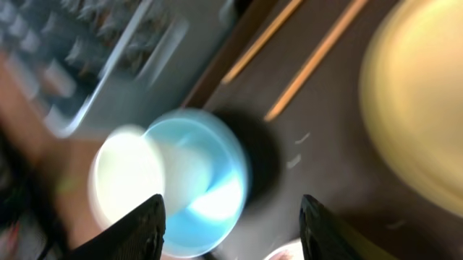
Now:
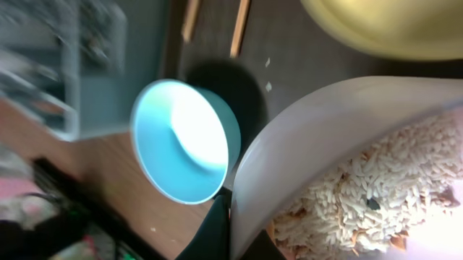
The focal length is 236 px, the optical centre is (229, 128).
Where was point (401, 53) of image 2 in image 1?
[435, 195]
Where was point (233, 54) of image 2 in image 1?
[268, 118]
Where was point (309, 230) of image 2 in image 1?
out of view
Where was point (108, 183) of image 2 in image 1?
[65, 179]
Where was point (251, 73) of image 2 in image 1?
[279, 143]
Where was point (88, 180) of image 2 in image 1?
[41, 167]
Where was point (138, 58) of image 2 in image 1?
[172, 78]
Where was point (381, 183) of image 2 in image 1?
out of view
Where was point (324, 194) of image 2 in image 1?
out of view
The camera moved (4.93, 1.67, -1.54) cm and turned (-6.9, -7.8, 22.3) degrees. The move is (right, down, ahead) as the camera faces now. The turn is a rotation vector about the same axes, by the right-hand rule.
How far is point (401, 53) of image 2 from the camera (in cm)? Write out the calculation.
Same point in image 1: (435, 195)
Lens distortion: small
Without the rotation = (435, 195) rotated by (6.9, 7.8, -22.3) degrees = (504, 73)
Disparity in x = 504 - 401 = 103 px
Pixels from centre = 504 - 229 = 275 px
Depth = (focal length * move right - pixels from centre * move ahead) / disparity = (236 * 4.93 - 275 * (-1.54)) / 103 = (1163.48 - (-423.5)) / 103 = 1586.98 / 103 = 15.4 cm
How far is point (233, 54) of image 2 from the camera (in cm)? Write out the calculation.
Same point in image 1: (268, 118)
Lens distortion: small
Without the rotation = (268, 118) rotated by (6.9, 7.8, -22.3) degrees = (289, 68)
Disparity in x = 289 - 233 = 56 px
Pixels from centre = 289 - 229 = 60 px
Depth = (focal length * move right - pixels from centre * move ahead) / disparity = (236 * 4.93 - 60 * (-1.54)) / 56 = (1163.48 - (-92.4)) / 56 = 1255.88 / 56 = 22.4 cm
